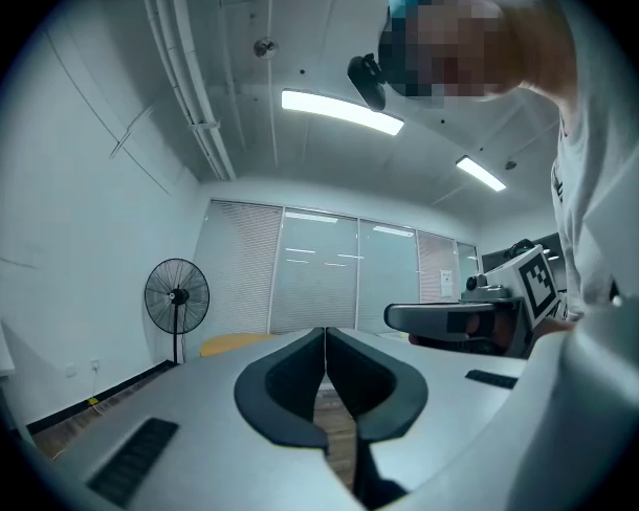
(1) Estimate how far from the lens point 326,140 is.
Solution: 230.2 centimeters
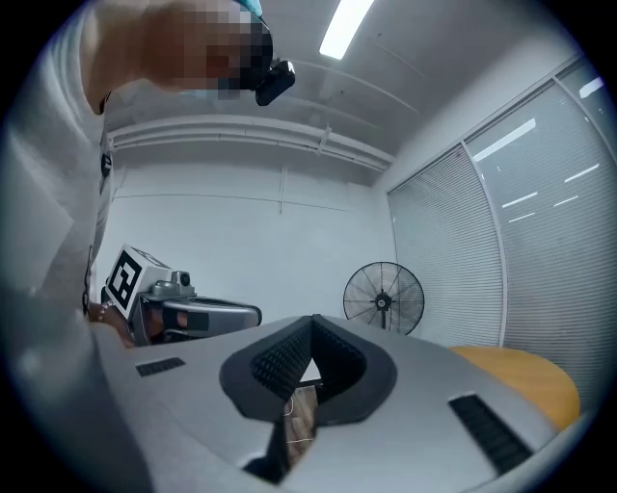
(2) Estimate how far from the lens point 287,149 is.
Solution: 201.6 centimeters
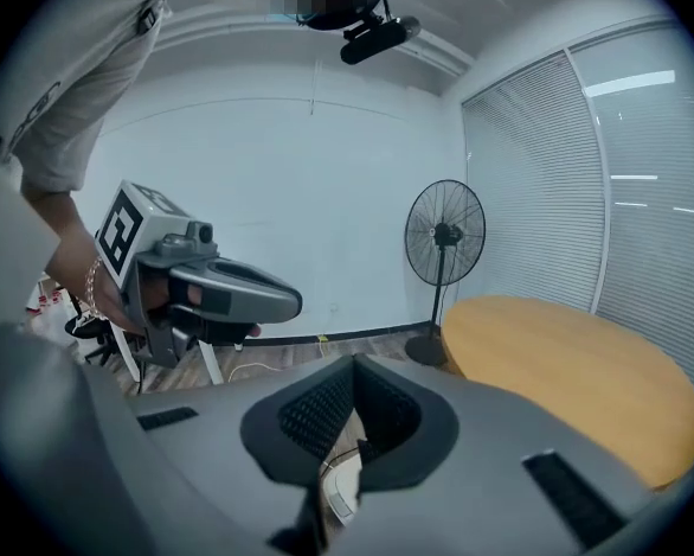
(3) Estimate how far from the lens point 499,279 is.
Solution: 119.9 centimeters
